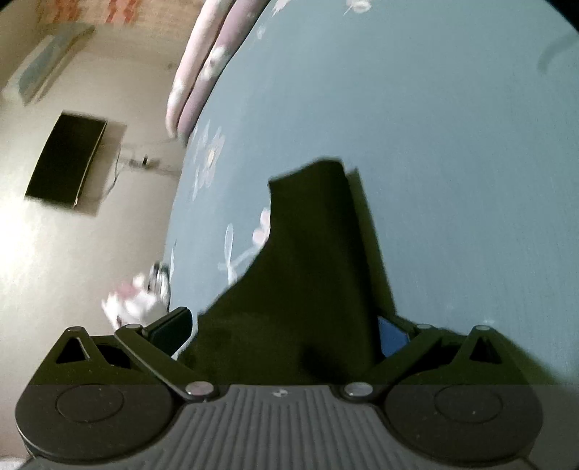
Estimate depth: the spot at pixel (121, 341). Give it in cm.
7.5 cm.
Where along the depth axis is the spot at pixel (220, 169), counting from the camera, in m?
It's about 0.516 m away.
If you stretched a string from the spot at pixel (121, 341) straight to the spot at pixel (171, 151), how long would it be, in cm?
That's roughly 211.3 cm.
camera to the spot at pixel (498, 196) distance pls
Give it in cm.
The depth is 9.0 cm.
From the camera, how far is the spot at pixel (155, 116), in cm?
I'd say 184.4 cm.
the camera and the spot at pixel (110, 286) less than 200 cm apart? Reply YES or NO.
YES
